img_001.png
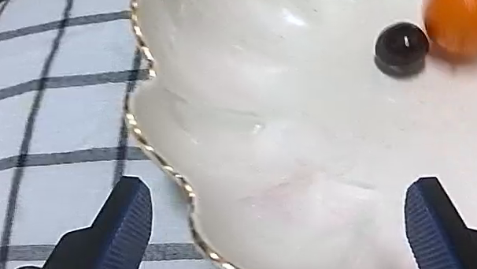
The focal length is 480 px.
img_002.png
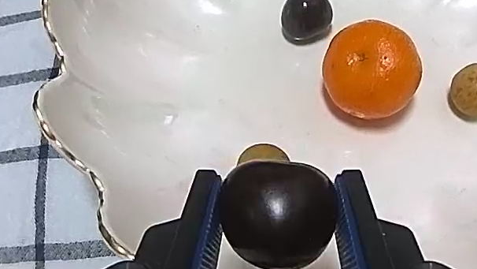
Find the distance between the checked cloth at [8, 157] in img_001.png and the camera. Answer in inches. About 9.3 in.
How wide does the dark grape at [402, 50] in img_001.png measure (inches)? About 1.1 in.
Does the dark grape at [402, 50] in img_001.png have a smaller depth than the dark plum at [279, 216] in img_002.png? No.
